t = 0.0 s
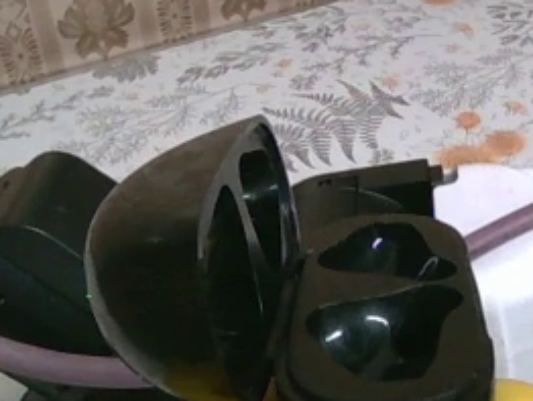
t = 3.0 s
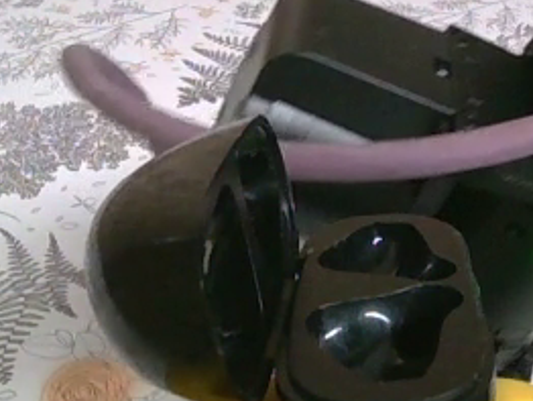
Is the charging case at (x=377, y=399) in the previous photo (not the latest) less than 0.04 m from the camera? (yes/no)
no

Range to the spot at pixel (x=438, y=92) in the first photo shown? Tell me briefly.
Roughly 0.652 m.

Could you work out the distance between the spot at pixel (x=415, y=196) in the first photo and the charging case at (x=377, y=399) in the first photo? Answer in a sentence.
It comes to 0.194 m.

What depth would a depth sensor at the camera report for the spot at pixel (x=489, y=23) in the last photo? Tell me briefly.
Maybe 0.640 m.

